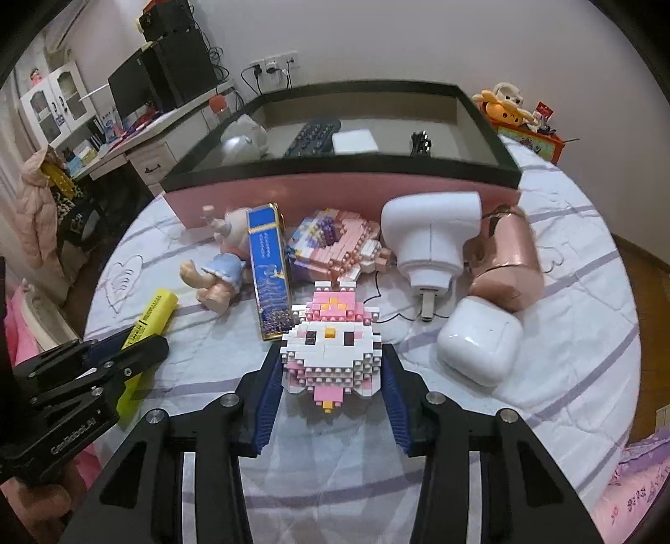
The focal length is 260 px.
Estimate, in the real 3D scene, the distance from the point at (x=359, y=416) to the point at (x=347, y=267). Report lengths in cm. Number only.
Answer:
8.0
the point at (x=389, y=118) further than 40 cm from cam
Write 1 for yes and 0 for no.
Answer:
0
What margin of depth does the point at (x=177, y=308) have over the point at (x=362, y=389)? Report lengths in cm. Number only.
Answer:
6.8
